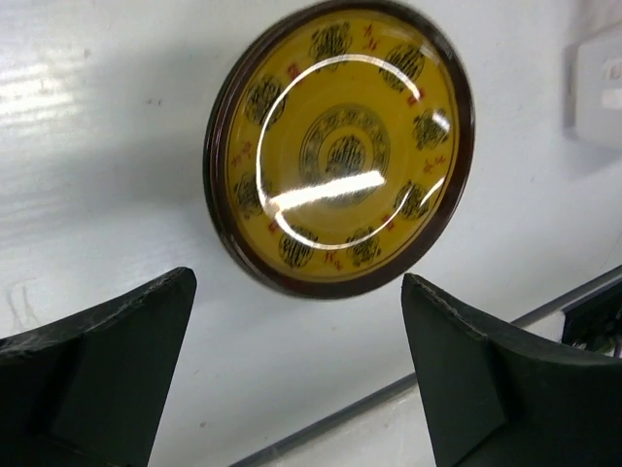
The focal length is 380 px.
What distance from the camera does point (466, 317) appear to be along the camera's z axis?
0.316 ft

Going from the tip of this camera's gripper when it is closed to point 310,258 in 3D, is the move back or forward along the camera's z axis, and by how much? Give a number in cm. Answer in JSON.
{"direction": "forward", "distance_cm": 5.8}

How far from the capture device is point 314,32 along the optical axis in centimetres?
16.2

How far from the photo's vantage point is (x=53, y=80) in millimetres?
154

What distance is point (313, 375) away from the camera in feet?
0.87

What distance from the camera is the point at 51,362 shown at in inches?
2.73

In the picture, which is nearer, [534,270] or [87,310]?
[87,310]

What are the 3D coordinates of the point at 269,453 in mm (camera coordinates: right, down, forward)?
(-29, 155, 270)

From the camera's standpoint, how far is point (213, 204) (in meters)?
0.17

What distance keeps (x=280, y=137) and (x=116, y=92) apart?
74 millimetres

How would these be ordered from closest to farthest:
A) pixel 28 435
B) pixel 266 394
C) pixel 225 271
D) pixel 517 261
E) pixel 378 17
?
pixel 28 435, pixel 378 17, pixel 225 271, pixel 266 394, pixel 517 261

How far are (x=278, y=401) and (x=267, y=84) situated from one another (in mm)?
202

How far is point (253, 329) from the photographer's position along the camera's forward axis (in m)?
0.23

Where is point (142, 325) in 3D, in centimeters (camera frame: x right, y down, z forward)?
(-4.7, 2.5, 10.6)

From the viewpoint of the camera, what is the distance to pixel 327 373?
0.889ft

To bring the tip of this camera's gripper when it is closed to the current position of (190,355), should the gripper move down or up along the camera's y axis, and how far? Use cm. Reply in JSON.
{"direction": "down", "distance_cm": 5.2}

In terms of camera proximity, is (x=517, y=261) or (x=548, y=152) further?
(x=517, y=261)

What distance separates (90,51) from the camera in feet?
0.51

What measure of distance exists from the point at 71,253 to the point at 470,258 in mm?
267

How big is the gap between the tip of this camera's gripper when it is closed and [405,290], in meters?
0.04

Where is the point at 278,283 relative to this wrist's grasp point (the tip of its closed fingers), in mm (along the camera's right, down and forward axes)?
(-11, 8, 50)

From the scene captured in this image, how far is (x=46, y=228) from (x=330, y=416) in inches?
8.99

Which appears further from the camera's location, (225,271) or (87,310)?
(225,271)

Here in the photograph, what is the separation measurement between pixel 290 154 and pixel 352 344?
0.15 metres

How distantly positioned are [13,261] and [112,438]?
120mm

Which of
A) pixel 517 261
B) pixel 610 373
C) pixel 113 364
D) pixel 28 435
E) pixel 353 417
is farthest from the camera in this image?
pixel 517 261

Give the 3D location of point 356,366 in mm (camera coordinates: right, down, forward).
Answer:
(33, 95, 282)
